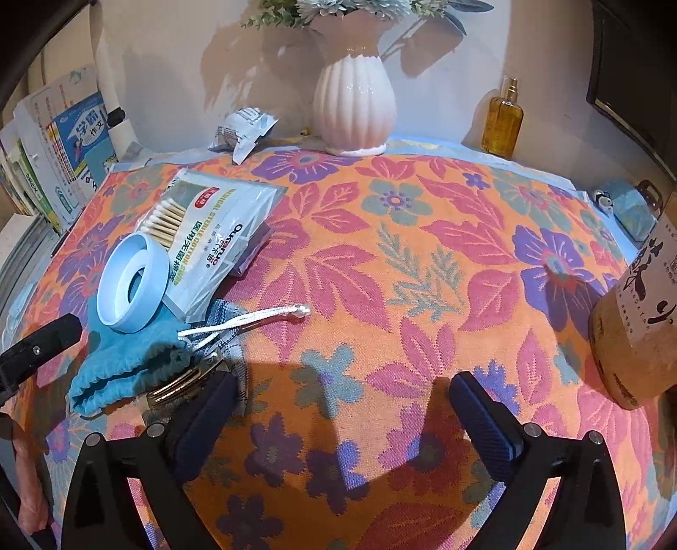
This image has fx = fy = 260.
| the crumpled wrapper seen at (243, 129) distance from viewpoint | 24.2 cm |
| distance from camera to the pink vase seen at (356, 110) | 20.5 cm |
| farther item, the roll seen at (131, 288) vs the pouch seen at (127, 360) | the roll |
